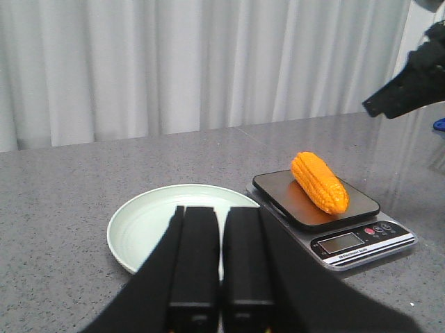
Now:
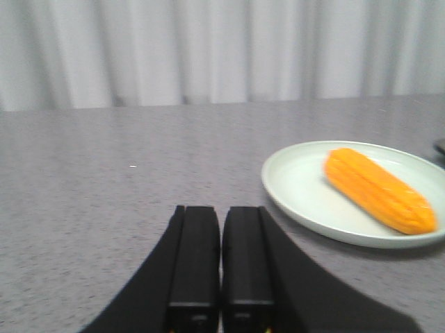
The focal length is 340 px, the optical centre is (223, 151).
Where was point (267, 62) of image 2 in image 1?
[109, 101]
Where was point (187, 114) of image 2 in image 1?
[21, 162]
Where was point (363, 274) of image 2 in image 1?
hidden
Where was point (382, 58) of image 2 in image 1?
[213, 96]
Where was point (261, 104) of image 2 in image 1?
[107, 143]
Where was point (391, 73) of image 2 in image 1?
[222, 109]
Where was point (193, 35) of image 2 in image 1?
[22, 75]
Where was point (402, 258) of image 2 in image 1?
hidden
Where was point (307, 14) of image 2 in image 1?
[144, 58]
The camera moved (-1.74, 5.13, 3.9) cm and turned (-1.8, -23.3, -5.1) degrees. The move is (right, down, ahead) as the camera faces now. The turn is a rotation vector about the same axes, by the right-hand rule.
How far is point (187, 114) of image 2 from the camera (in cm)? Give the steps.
Match in image 1: (21, 162)
Lens distortion: small
Without the rotation = (21, 162) rotated by (1.8, 23.3, 5.1) degrees = (179, 141)
Shift in y = 141 - 114 = 27 px
Pixels from centre = 141 - 151 = -10 px
Depth = (focal length * move down - pixels from centre * move ahead) / shift = (340 * 5.13 - (-10) * 3.9) / 27 = (1744.2 - (-39)) / 27 = 1783.2 / 27 = 66.0 cm
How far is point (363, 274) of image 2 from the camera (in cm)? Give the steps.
Match in image 1: hidden, so can't triangulate
Depth ≈ 27.2 cm
